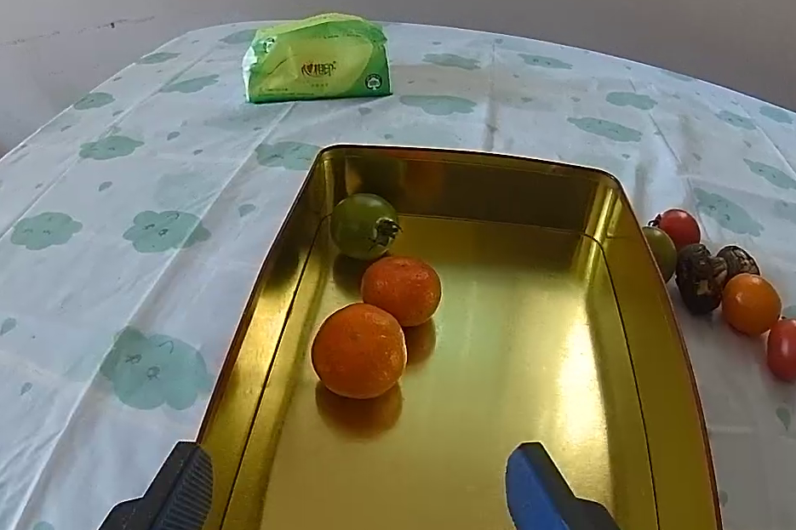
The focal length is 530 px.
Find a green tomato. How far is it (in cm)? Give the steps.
Position in the image: (364, 225)
Edge pixels: (330, 226), (398, 226)
Size in pixels = 398 - 330 = 68 px
True size ≈ 3.6 cm
Distance from the camera = focal length · true size / size in pixels = 530 · 3.6 / 68 = 28.1 cm
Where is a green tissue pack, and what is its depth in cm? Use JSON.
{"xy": [331, 53], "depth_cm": 43.2}
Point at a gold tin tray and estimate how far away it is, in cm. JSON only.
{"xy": [369, 510], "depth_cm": 19.4}
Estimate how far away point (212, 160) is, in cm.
38.5
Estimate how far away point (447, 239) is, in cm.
30.6
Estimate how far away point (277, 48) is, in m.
0.429
